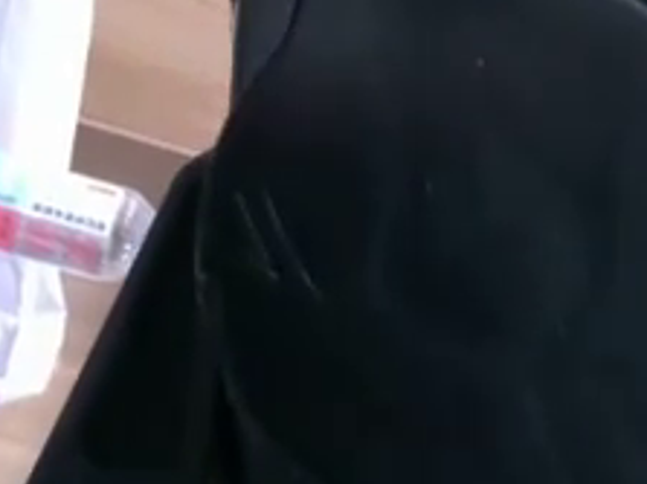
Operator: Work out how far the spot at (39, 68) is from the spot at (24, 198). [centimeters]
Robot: It's about 9.0 centimeters.
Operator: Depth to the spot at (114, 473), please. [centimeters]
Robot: 8.1 centimeters.
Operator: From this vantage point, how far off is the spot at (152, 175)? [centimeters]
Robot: The spot at (152, 175) sits about 93.2 centimeters away.
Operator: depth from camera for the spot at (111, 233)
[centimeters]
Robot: I'd say 52.8 centimeters.
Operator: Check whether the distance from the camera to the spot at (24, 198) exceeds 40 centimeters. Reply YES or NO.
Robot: YES
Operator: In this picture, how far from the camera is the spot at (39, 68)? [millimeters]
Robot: The camera is 561 millimeters from the spot at (39, 68).
